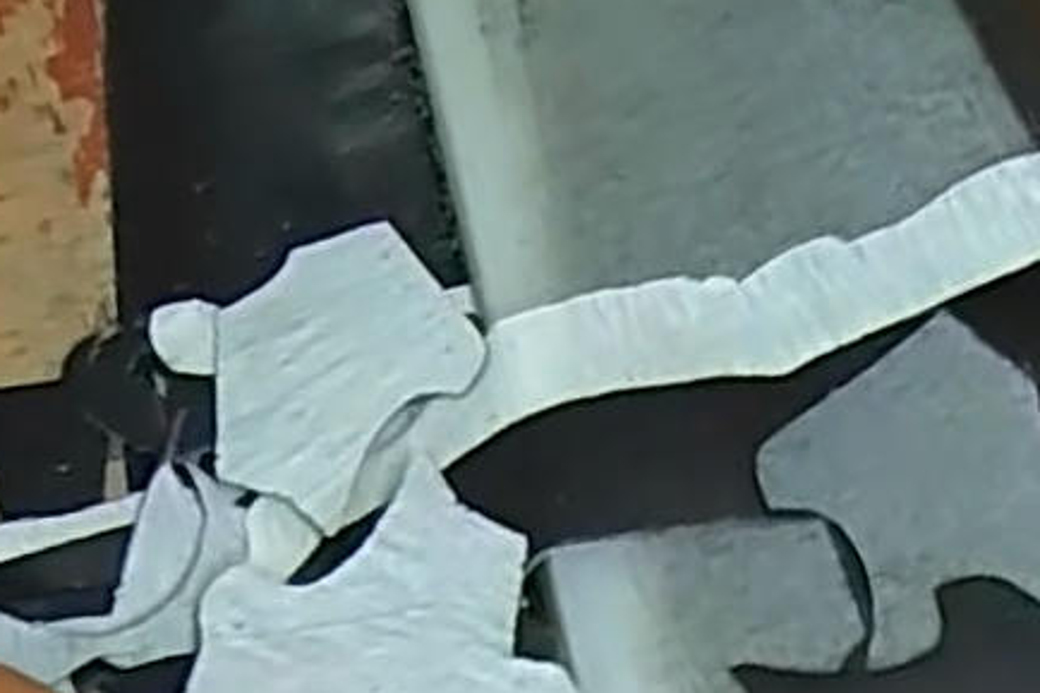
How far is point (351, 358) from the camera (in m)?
0.537
